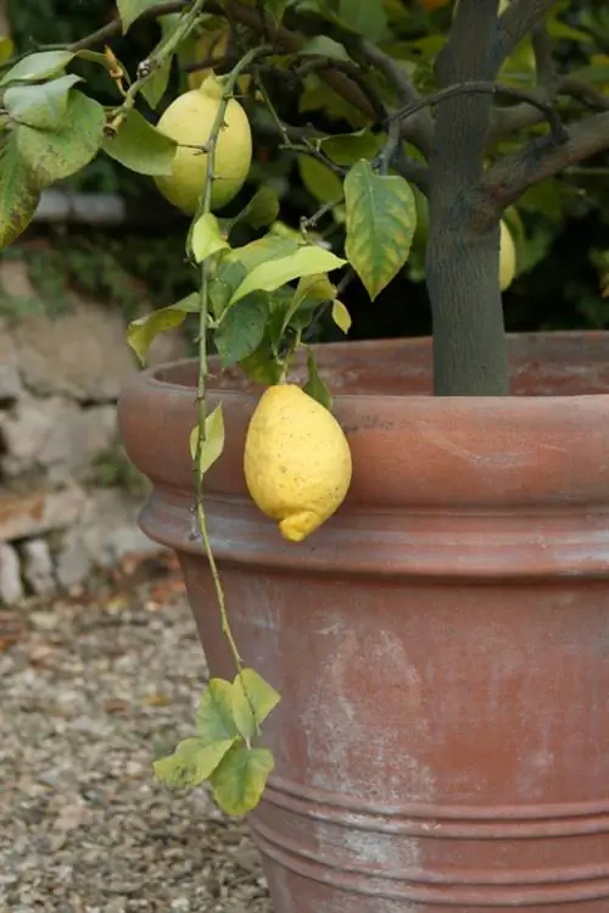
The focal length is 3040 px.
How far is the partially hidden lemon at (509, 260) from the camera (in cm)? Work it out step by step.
Edges: (503, 220), (503, 291)
Real size ≈ 5.8 cm
Size in the image = 291 - 220 = 71 px
Depth = focal length × real size / size in the image = 3040 × 5.8 / 71 = 248.3 cm
